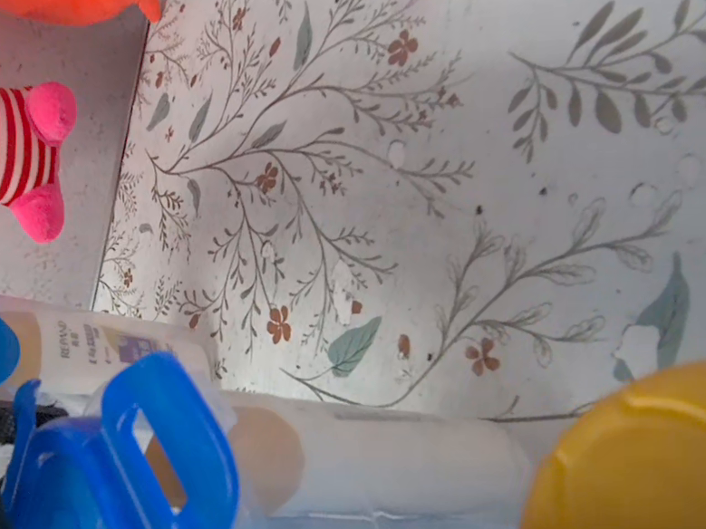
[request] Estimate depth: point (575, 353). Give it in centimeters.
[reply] 21.2
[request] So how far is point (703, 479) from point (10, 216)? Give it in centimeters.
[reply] 51.6
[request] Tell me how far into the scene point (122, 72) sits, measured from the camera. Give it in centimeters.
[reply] 47.9
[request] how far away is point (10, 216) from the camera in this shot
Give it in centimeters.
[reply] 47.1
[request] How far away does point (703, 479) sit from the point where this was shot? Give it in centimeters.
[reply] 7.5
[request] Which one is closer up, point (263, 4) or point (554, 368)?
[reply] point (554, 368)
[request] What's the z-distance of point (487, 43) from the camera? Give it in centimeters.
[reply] 25.5
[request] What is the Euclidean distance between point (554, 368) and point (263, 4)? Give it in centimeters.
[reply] 25.2
